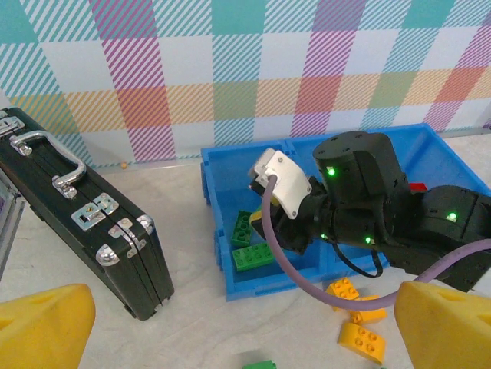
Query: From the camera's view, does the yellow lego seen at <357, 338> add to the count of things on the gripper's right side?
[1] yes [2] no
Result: 1
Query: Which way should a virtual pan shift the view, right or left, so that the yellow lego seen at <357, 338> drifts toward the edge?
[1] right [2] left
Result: 2
